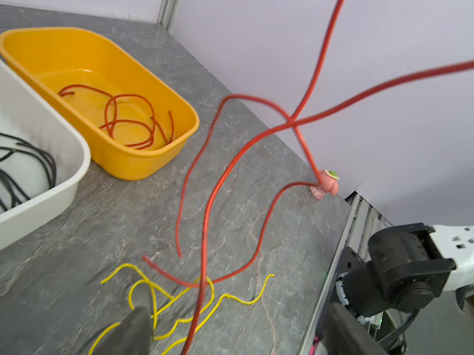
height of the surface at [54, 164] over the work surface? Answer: Approximately 0.6 inches.
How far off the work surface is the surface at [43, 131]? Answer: Approximately 1.4 inches.
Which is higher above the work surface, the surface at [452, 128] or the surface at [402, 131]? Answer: The surface at [452, 128].
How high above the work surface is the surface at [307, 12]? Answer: Approximately 9.0 inches.
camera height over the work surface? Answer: Approximately 10.9 inches.
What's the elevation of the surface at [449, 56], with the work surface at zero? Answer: Approximately 12.2 inches.
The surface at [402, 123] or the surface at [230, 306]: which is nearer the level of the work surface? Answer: The surface at [230, 306].
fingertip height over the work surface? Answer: Approximately 7.3 inches.
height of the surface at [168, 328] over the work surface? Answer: Approximately 0.0 inches.
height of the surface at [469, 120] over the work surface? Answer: Approximately 10.0 inches.
